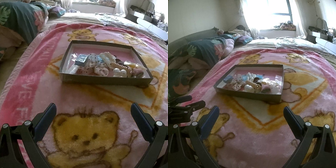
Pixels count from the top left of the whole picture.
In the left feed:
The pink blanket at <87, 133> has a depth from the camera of 18 centimeters.
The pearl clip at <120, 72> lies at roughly 25 centimeters from the camera.
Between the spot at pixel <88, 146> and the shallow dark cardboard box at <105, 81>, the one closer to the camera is the spot at pixel <88, 146>.
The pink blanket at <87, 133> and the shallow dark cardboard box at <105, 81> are 15 centimeters apart.
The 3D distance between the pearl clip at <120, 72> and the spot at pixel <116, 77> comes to 3 centimeters.
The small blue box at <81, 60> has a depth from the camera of 26 centimeters.
